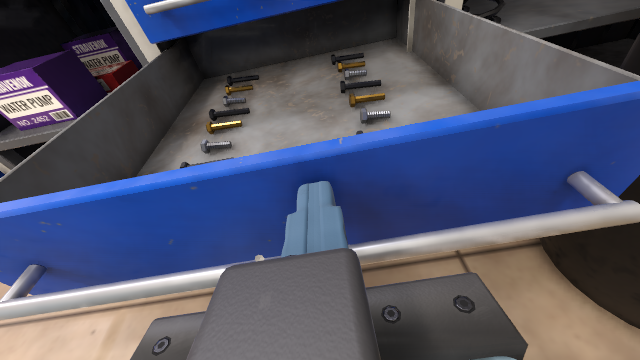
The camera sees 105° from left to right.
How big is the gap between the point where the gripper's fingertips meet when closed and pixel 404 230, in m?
0.09

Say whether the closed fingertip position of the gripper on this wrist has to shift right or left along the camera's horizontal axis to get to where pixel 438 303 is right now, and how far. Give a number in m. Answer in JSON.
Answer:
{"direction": "right", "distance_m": 0.031}

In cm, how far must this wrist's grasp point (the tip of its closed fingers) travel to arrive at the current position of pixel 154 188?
10.5

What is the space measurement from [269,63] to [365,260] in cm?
62.5

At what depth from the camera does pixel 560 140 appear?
0.507 feet

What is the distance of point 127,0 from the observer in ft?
1.43

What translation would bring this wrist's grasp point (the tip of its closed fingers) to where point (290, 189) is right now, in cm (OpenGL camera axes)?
(-1.9, 0.7, -0.9)

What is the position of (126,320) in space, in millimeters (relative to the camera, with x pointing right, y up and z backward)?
(-566, -411, -723)

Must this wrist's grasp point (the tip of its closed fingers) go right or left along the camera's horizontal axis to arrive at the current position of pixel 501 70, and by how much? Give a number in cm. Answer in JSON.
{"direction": "right", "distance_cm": 21.3}

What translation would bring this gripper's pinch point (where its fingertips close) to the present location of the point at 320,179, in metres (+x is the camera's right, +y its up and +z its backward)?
(0.001, 0.014, -0.005)

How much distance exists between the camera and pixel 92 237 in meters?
0.19

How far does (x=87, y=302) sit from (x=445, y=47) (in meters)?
0.53

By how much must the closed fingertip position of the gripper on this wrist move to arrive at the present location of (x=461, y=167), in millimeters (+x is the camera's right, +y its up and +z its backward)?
(95, 22, -7)

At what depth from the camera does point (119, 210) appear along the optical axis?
0.17 metres

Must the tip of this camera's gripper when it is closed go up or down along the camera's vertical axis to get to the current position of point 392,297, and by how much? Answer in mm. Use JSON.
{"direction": "down", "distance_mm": 18}

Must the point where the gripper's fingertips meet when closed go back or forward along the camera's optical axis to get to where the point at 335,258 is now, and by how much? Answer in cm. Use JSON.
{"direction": "back", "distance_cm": 10.6}

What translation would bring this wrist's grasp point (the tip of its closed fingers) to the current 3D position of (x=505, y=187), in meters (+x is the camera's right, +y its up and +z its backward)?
(0.137, 0.008, -0.024)

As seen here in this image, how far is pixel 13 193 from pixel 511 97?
0.52 metres

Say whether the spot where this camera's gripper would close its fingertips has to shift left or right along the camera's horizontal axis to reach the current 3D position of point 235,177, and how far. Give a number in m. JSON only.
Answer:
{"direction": "left", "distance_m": 0.052}

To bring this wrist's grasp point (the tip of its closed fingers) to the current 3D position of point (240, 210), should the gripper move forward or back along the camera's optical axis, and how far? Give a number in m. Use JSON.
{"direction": "forward", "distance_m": 0.020}
